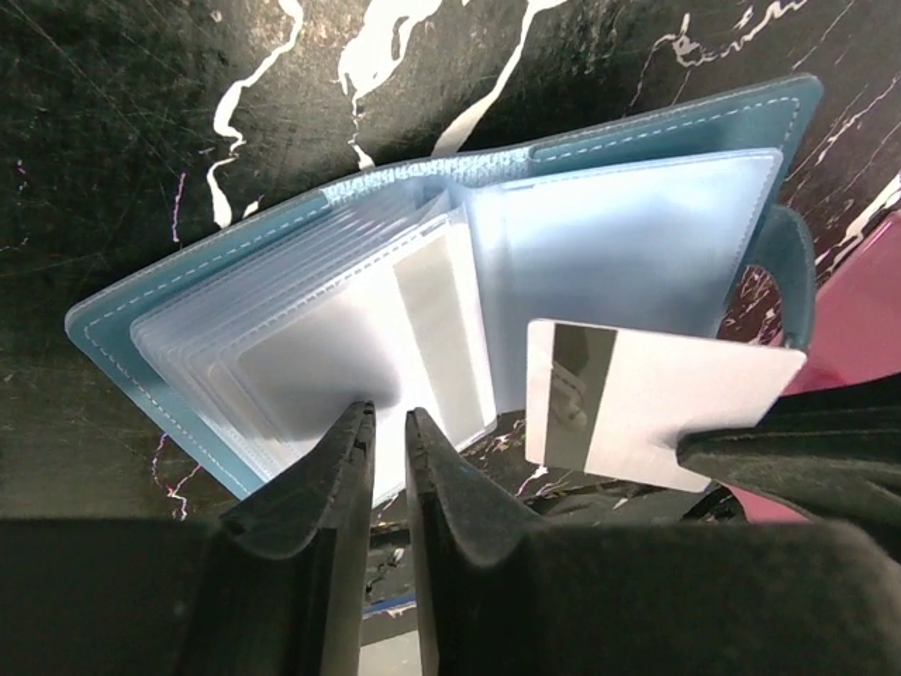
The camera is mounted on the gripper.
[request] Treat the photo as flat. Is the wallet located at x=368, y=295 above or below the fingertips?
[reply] above
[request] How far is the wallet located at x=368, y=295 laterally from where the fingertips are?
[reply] left 0.3 cm
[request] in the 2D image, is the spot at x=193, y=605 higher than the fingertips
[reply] no
